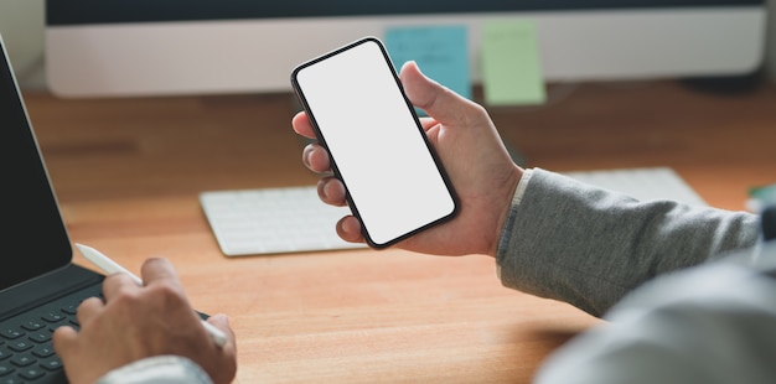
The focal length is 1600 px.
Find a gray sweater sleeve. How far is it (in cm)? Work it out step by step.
Pixel: (606, 240)
Edge pixels: (500, 245), (758, 233)
Size in pixels = sqrt((758 - 500)^2 + (245 - 233)^2) = 258 px
Real size ≈ 19.5 cm
Depth = focal length * real size / size in pixels = 1600 * 19.5 / 258 = 120.9 cm
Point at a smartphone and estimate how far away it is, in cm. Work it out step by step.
Pixel: (376, 141)
Edge pixels: (329, 52), (418, 231)
Size in pixels = sqrt((418 - 329)^2 + (231 - 52)^2) = 200 px
Real size ≈ 15.6 cm
Depth = focal length * real size / size in pixels = 1600 * 15.6 / 200 = 124.8 cm
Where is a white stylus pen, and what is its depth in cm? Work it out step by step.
Pixel: (120, 269)
Edge pixels: (76, 243), (226, 341)
Size in pixels = sqrt((226 - 76)^2 + (341 - 243)^2) = 179 px
Real size ≈ 12.9 cm
Depth = focal length * real size / size in pixels = 1600 * 12.9 / 179 = 115.3 cm
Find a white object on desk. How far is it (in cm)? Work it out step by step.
Pixel: (319, 219)
Edge pixels: (211, 227), (683, 182)
Size in pixels = sqrt((683 - 211)^2 + (227 - 182)^2) = 474 px
Real size ≈ 40.6 cm
Depth = focal length * real size / size in pixels = 1600 * 40.6 / 474 = 137.0 cm
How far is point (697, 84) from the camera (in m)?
1.76
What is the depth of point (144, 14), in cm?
142.4
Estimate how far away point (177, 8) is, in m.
1.43
